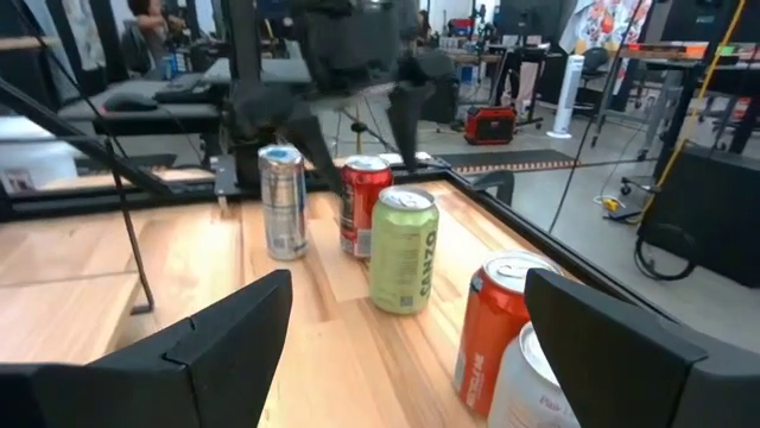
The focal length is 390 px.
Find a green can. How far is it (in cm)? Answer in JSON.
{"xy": [405, 213], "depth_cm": 35.5}
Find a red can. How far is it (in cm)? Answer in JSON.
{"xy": [368, 176], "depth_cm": 44.6}
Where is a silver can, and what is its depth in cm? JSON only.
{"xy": [280, 159], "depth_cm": 43.8}
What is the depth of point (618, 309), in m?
0.08
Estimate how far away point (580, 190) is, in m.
2.93
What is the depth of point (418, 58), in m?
0.33
